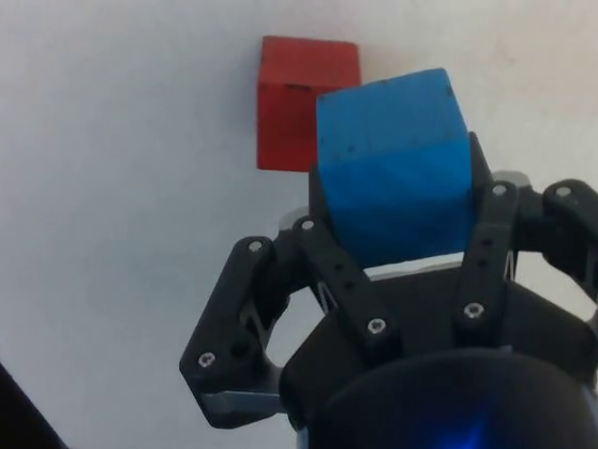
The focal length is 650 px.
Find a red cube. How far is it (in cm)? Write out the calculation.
Position in the image: (295, 102)
Edges: (302, 172), (312, 39)
Size in the image = √((312 - 302)² + (172 - 39)²) = 133 px
Actual size ≈ 6.8 cm
Depth = focal length × actual size / size in the image = 650 × 6.8 / 133 = 33.2 cm
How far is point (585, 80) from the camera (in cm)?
35.0
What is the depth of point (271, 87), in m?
0.302
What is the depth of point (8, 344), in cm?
51.3
